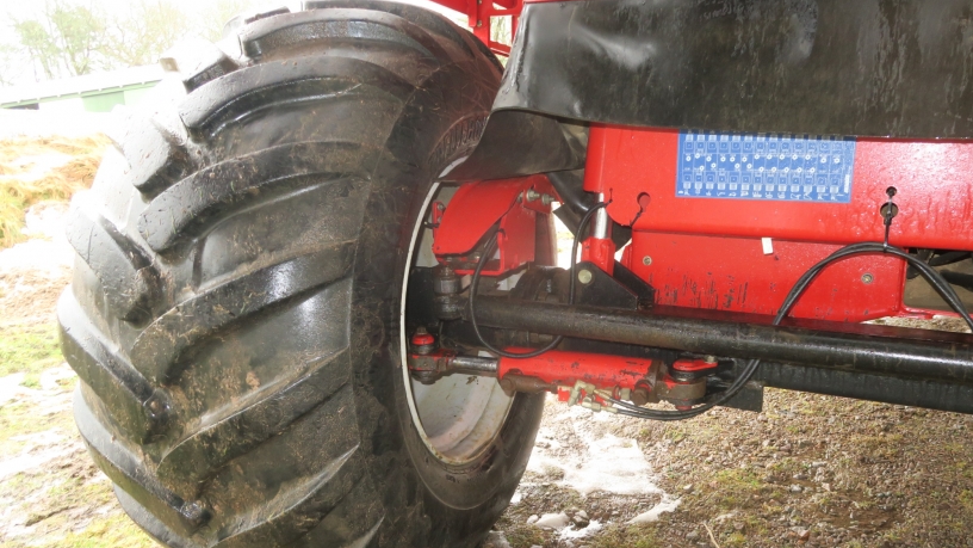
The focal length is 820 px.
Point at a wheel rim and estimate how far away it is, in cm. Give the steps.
Location: (450, 396)
Opposite edges: (428, 194), (466, 461)
Span in the image = √((466 − 428)² + (461 − 194)²) = 270 px
Physical span ≈ 75.0 cm
Depth = focal length × physical span ÷ span in the image = 820 × 75.0 ÷ 270 = 227.8 cm
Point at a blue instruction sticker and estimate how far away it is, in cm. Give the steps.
Location: (766, 167)
Opposite edges: (680, 165), (851, 167)
Span in the image = √((851 − 680)² + (167 − 165)²) = 171 px
Physical span ≈ 37.9 cm
Depth = focal length × physical span ÷ span in the image = 820 × 37.9 ÷ 171 = 181.7 cm
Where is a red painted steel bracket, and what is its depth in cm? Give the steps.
Location: (485, 215)
Opposite edges: (433, 248), (555, 194)
Span in the image = √((555 − 433)² + (248 − 194)²) = 133 px
Physical span ≈ 32.6 cm
Depth = focal length × physical span ÷ span in the image = 820 × 32.6 ÷ 133 = 201.0 cm
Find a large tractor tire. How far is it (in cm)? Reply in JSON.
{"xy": [292, 311], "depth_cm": 143.4}
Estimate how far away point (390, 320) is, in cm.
155.4
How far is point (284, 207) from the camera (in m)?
1.440
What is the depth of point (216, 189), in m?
1.426
